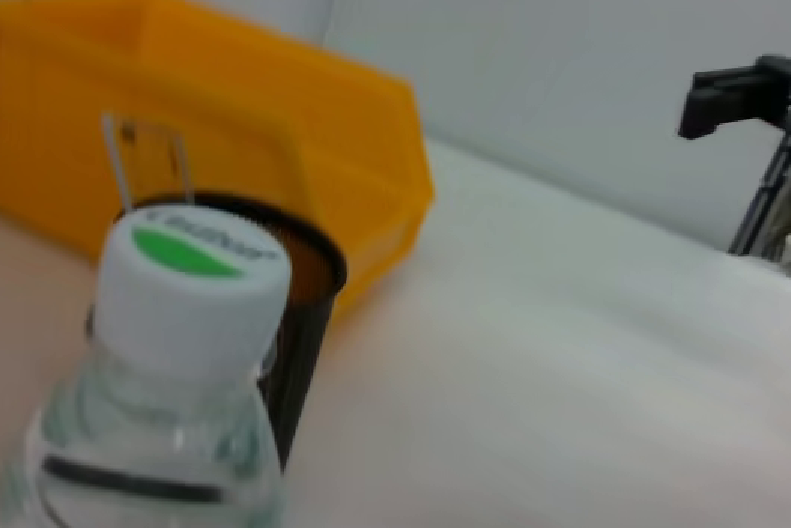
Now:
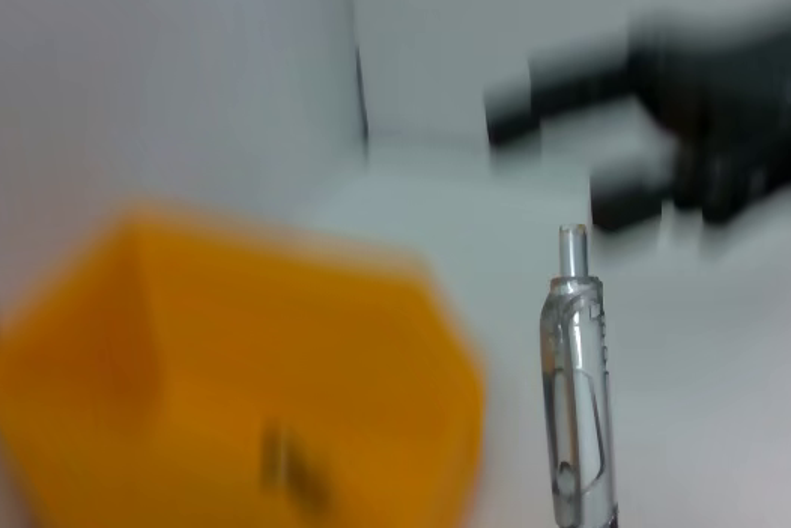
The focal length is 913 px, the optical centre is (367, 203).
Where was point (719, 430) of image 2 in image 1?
[592, 327]
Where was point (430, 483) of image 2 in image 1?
[378, 240]
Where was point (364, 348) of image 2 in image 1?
[333, 148]
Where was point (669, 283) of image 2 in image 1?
[564, 238]
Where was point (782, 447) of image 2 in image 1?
[641, 350]
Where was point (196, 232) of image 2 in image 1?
[213, 8]
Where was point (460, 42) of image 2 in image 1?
[437, 9]
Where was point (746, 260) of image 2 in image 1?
[626, 243]
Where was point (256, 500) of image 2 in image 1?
[255, 163]
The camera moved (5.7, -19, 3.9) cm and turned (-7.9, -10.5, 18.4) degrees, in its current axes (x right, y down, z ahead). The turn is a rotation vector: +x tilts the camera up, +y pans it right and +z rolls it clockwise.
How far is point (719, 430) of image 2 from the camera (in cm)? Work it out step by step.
Match in image 1: (592, 327)
Lens distortion: small
Without the rotation = (592, 327) rotated by (7.9, 10.5, -18.4) degrees = (786, 96)
Shift in y = 96 - 430 = -334 px
Pixels from centre = 96 - 203 = -107 px
Depth = (focal length * move down - pixels from centre * move ahead) / shift = (913 * (-19) - (-107) * 3.9) / (-334) = (-17347 - (-417.3)) / (-334) = -16929.7 / (-334) = 50.7 cm
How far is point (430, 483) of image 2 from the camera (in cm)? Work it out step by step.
Match in image 1: (378, 240)
Lens distortion: small
Without the rotation = (378, 240) rotated by (7.9, 10.5, -18.4) degrees = (536, 82)
Shift in y = 82 - 483 = -401 px
Pixels from centre = 82 - 203 = -121 px
Depth = (focal length * move down - pixels from centre * move ahead) / shift = (913 * (-19) - (-121) * 3.9) / (-401) = (-17347 - (-471.9)) / (-401) = -16875.1 / (-401) = 42.1 cm
